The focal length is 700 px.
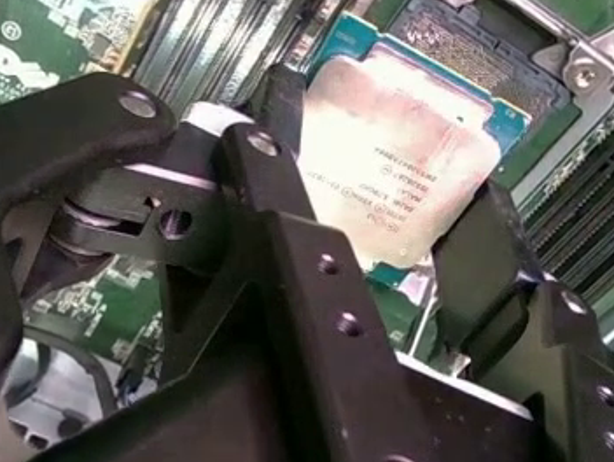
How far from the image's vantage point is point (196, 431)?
0.067m

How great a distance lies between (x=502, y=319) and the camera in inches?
5.05

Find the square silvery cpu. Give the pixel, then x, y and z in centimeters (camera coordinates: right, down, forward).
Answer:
[410, 149], at (2.2, -1.7, 14.8)

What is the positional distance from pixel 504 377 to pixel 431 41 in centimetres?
9.7

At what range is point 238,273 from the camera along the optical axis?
9.5 centimetres

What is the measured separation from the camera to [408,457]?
67 mm

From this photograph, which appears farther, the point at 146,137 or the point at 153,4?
the point at 153,4

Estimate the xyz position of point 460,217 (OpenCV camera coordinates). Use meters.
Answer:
(0.036, -0.003, 0.159)

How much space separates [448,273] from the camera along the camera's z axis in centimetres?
15.3

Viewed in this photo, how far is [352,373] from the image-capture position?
2.90 inches

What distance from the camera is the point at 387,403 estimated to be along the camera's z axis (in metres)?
0.073

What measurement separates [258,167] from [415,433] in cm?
5.1

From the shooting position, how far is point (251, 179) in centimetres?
10.4

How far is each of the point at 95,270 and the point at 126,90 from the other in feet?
0.095

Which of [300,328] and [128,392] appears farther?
[128,392]

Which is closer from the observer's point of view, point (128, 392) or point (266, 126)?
point (266, 126)

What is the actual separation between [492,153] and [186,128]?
0.067 metres

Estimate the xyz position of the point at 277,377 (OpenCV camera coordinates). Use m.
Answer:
(-0.003, 0.016, 0.077)
